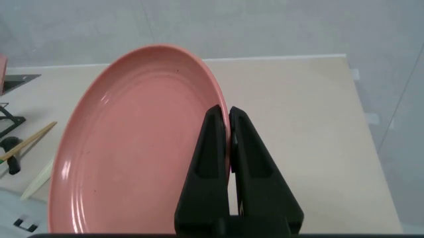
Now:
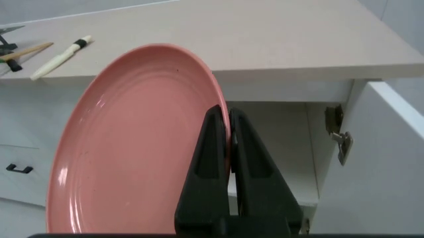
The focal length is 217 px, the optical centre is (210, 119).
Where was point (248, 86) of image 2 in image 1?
out of view
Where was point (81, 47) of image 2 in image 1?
hidden
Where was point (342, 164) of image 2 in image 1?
out of view
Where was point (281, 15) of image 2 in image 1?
[278, 133]
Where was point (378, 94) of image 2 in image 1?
out of view
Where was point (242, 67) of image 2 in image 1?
out of view
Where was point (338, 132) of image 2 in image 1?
out of view
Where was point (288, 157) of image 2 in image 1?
out of view
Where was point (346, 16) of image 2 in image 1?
[349, 161]
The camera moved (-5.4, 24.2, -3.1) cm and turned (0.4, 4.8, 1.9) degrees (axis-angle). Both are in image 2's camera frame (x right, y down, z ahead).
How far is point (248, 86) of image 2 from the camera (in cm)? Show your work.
Match in image 1: out of view, so can't triangulate
Depth by eye ≈ 30.1 cm
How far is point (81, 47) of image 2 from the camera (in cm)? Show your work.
Match in image 1: hidden, so can't triangulate
Depth by eye ≈ 49.3 cm
